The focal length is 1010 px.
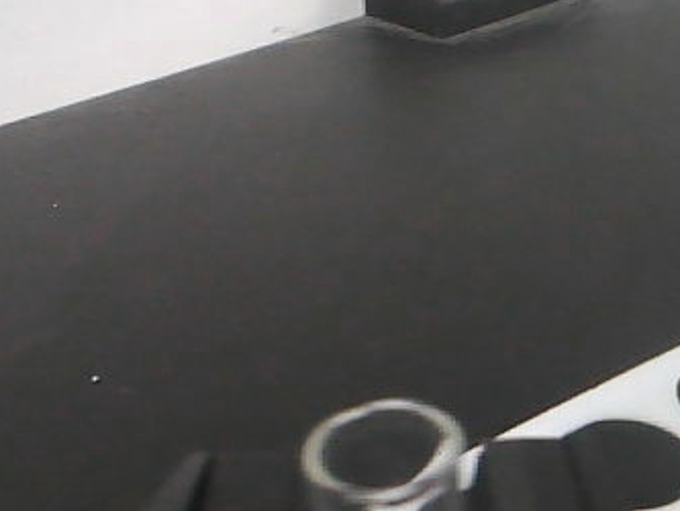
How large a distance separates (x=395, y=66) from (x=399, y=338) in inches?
11.51

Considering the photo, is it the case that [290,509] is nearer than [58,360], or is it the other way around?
[290,509]

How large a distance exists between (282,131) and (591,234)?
198 mm

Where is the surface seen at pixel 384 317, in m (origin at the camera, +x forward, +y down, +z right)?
(0.389, 0.024, 0.018)

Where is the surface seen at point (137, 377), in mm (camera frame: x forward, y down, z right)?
(373, 45, -74)

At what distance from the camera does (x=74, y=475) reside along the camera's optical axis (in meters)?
0.33

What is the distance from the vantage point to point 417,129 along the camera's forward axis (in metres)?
0.54

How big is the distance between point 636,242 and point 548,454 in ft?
1.07

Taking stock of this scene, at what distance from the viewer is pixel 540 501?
3.87 inches

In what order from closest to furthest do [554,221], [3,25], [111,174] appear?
1. [554,221]
2. [111,174]
3. [3,25]

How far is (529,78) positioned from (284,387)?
0.30 m

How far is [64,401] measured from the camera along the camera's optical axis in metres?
0.36

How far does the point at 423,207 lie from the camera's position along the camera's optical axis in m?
0.46

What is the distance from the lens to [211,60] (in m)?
0.67

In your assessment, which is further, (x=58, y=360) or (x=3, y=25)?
(x=3, y=25)

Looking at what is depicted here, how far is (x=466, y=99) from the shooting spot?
1.867 feet

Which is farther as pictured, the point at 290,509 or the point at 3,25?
the point at 3,25

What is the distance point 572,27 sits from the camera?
654 millimetres

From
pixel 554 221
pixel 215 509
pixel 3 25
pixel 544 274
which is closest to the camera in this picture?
pixel 215 509

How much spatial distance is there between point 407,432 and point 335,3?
2.081 feet

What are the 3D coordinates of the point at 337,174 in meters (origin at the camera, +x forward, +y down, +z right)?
(0.504, -0.040, -0.001)

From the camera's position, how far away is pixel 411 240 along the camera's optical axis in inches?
17.26

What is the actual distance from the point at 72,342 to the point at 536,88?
305 millimetres
